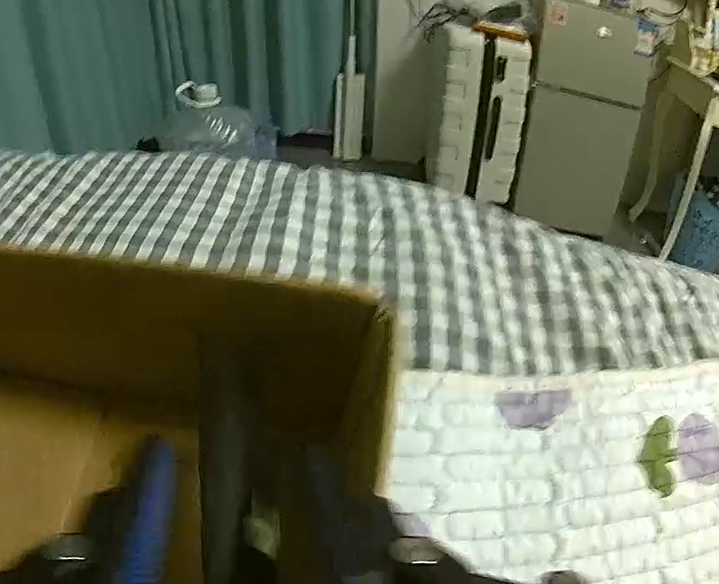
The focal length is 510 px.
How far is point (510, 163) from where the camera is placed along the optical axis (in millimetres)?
1632

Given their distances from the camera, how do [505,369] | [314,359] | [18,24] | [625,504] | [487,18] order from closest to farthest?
[314,359] → [625,504] → [505,369] → [18,24] → [487,18]

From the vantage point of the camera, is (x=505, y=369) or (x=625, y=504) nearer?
(x=625, y=504)

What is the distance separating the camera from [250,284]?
16.7 centimetres

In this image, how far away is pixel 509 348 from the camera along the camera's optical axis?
30.0cm

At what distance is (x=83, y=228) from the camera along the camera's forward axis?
0.332 m

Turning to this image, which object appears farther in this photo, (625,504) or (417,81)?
(417,81)

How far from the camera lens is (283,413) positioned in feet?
0.751

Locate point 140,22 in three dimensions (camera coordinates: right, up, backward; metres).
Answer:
(-0.833, 1.133, -1.760)

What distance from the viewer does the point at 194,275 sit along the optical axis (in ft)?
0.543

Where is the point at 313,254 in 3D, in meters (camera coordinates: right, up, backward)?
(-0.029, 0.023, -0.324)

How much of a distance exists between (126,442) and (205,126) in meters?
1.357

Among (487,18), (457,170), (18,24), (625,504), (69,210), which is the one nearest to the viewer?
(625,504)

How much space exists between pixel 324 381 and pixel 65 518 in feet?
0.462

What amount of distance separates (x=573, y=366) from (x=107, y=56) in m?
1.872

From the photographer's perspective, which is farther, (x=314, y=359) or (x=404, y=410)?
(x=404, y=410)

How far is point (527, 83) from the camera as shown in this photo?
57.51 inches

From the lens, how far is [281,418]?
0.232 meters

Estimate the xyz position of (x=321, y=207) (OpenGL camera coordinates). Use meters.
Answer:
(-0.026, 0.060, -0.362)

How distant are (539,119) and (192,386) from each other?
159.4cm

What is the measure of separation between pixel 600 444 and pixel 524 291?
0.120 metres

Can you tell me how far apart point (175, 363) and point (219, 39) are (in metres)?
2.094

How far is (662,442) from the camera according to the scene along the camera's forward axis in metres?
0.249
